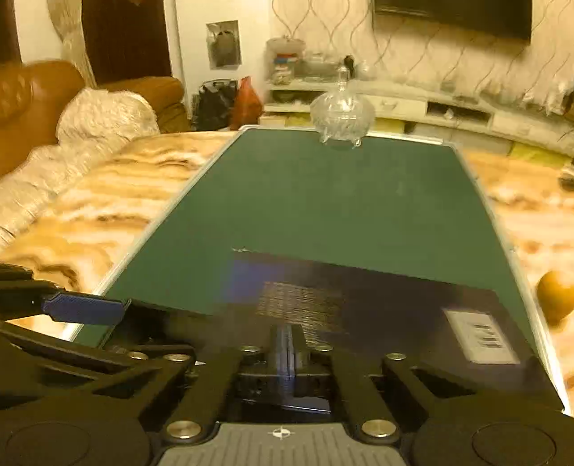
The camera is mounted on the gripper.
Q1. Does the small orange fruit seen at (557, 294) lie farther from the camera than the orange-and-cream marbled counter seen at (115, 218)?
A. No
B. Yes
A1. A.

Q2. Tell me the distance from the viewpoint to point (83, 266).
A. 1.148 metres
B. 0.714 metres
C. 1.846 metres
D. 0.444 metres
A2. D.

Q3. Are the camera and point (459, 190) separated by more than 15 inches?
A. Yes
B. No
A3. A.

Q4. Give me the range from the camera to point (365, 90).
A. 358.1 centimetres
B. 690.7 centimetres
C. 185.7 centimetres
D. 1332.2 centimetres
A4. C.

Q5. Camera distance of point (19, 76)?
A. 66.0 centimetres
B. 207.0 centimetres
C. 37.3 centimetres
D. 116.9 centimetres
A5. D.

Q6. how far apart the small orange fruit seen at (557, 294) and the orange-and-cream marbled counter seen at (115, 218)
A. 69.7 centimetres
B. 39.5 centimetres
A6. A.

